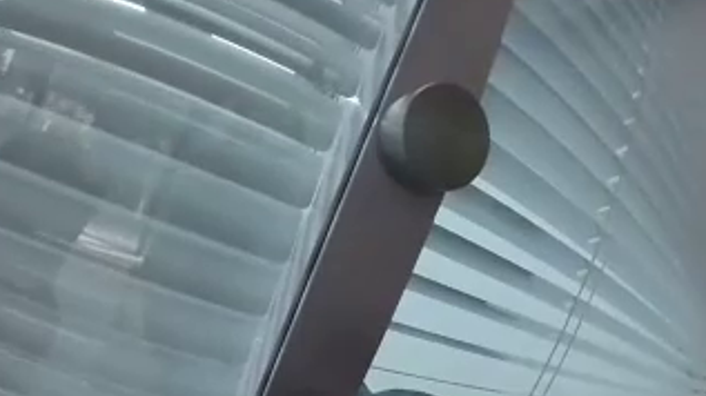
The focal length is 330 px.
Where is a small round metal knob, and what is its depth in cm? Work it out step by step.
Pixel: (433, 134)
Edges: (413, 94), (460, 188)
Size in the image = sqrt((460 - 413)**2 + (188 - 94)**2) = 105 px
True size ~ 3.1 cm
Depth = focal length * true size / size in the image = 330 * 3.1 / 105 = 9.7 cm
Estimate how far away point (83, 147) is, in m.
0.104
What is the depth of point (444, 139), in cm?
9.5
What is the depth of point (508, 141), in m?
0.169
